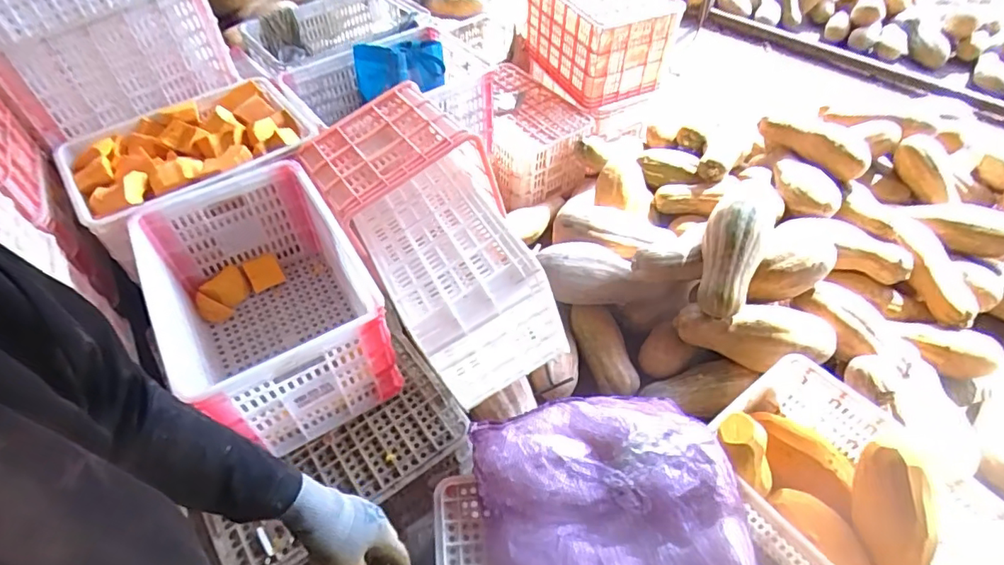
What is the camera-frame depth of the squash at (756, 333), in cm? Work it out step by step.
Edge pixels: (680, 338), (837, 338)
Physical span across the line of sight ≈ 39.4 cm
Apparent span = 837 - 680 = 157 px
Focal length ≈ 540 px
Depth = focal length * physical span / apparent span = 540 * 39.4 / 157 = 135.5 cm
